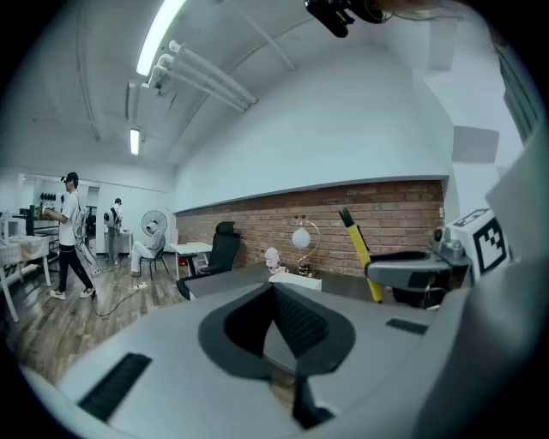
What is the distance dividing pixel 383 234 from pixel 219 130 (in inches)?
108.93

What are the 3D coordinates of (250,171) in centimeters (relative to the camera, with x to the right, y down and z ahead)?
(-25.8, -52.6, 135.7)

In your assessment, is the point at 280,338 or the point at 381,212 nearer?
the point at 280,338

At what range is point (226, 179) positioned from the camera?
5.369ft

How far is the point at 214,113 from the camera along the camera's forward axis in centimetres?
190.7

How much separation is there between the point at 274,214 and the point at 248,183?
457 millimetres

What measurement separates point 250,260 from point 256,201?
694 millimetres

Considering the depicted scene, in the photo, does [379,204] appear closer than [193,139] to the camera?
Yes

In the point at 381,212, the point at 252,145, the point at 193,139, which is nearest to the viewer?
the point at 381,212

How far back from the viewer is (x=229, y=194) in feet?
5.155

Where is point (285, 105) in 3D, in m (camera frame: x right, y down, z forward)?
(0.124, -1.213, 1.122)

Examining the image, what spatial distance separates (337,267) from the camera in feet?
2.932

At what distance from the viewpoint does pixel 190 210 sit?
282.2 cm

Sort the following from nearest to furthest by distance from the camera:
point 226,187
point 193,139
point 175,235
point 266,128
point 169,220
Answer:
point 266,128
point 226,187
point 175,235
point 193,139
point 169,220

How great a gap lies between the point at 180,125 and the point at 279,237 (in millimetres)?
3165

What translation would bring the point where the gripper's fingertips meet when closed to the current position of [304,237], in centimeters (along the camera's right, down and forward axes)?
(20.5, 7.9, 77.4)

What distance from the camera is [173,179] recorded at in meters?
3.771

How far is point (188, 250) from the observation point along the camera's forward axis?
1.510 meters

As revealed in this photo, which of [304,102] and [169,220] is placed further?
[169,220]

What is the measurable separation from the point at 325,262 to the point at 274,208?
0.699 meters

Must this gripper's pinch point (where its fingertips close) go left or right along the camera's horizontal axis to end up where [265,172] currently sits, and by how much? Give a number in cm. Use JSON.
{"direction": "left", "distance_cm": 8.7}

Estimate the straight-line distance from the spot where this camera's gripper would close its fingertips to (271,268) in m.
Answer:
0.987

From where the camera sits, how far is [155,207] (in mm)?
3324

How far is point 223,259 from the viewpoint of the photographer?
1.413 m

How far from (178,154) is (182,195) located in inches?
56.22

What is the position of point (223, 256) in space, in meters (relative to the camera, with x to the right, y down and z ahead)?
(-0.587, 0.444, 1.429)

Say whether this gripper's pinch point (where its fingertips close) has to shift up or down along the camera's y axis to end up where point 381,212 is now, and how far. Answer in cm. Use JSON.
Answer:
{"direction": "up", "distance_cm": 10.0}
